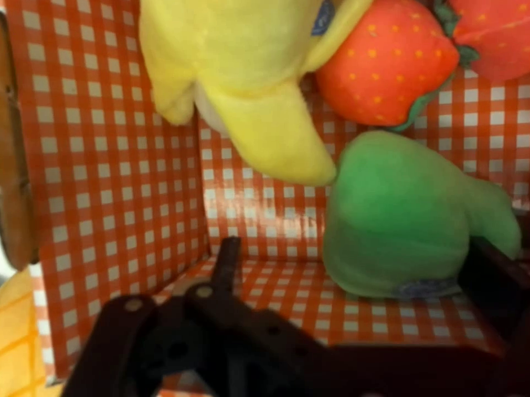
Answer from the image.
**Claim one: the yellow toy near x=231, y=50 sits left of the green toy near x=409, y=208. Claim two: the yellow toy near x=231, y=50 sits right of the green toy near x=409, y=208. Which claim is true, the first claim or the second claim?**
the first claim

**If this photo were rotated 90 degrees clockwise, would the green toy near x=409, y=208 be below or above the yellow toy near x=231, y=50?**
below

